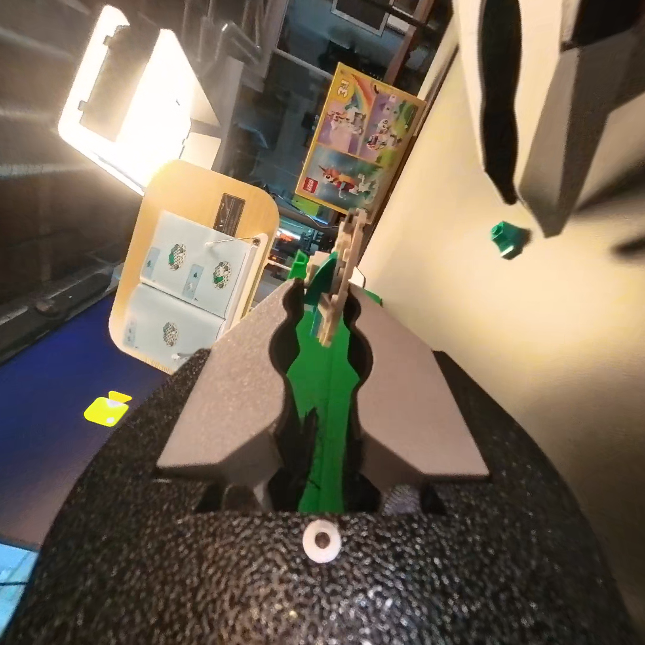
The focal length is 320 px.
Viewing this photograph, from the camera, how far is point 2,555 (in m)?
1.974

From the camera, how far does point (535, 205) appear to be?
0.373 feet

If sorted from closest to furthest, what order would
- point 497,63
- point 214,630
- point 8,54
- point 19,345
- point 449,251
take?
point 214,630 < point 497,63 < point 449,251 < point 19,345 < point 8,54

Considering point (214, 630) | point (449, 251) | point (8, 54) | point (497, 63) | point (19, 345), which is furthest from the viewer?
point (8, 54)

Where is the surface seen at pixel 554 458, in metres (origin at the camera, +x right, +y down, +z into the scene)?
(0.076, 0.044, 0.106)

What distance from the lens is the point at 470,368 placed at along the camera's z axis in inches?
6.42

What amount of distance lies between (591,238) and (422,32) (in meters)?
2.395

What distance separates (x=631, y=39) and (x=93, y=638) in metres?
0.148

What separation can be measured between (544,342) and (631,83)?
0.270 feet

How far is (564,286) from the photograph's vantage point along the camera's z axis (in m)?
0.126

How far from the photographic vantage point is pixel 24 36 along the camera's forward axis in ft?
6.233

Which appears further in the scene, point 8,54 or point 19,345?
point 8,54

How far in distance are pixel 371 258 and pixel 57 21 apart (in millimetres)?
3066

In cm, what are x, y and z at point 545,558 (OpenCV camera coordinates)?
(3.6, 3.8, 5.2)

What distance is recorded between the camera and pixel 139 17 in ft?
9.580

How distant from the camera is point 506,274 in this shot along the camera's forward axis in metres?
0.161

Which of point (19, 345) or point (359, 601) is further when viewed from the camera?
point (19, 345)

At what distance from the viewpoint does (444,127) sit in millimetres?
350

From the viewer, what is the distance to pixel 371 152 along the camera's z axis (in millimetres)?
502

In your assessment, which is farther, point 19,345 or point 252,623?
point 19,345

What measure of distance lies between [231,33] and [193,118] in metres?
4.707

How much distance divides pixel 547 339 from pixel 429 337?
0.092 meters

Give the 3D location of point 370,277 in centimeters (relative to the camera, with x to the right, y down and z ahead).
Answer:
(6.6, -6.2, 43.0)
